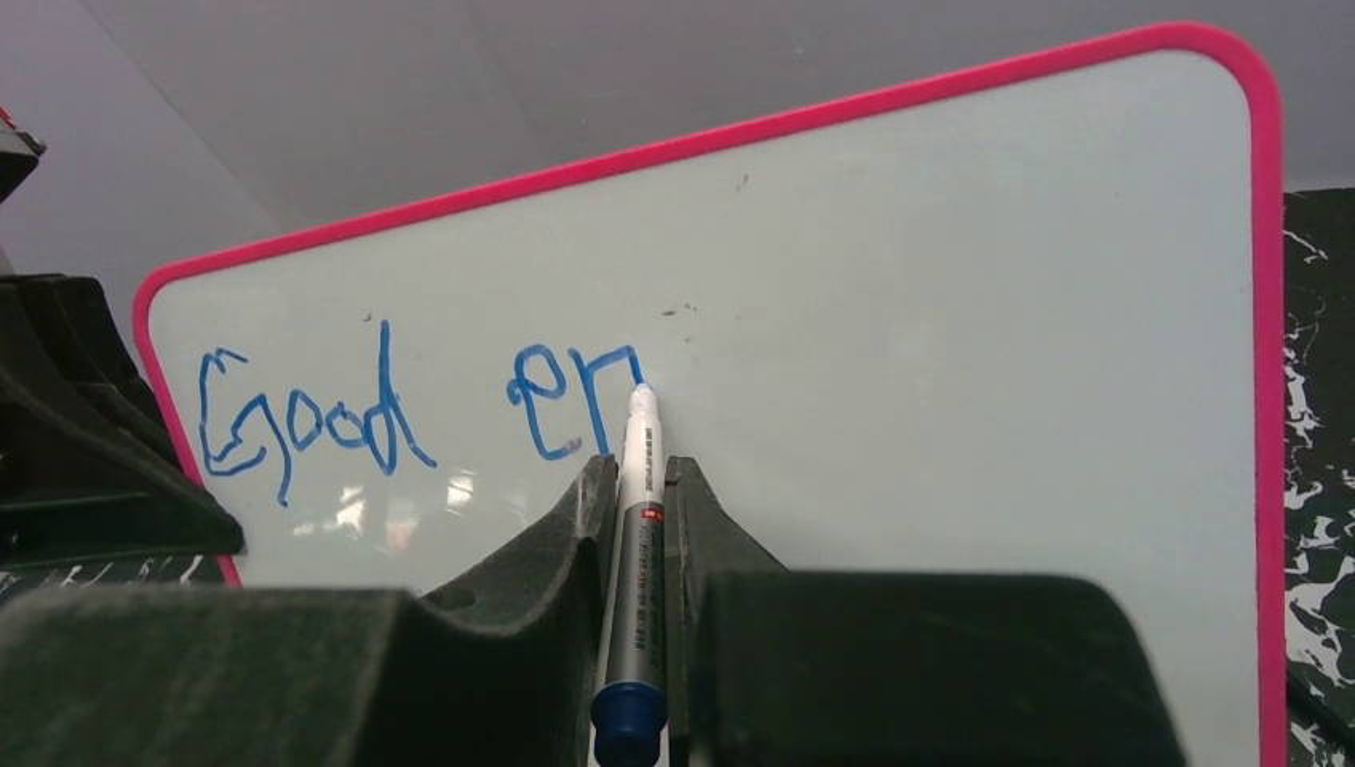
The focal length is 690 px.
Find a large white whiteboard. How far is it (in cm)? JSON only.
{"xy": [924, 294], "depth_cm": 18.0}
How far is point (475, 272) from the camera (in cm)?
21.0
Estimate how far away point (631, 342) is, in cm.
20.4
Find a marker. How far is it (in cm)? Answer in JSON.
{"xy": [628, 702], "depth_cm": 8.6}
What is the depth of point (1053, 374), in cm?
17.7
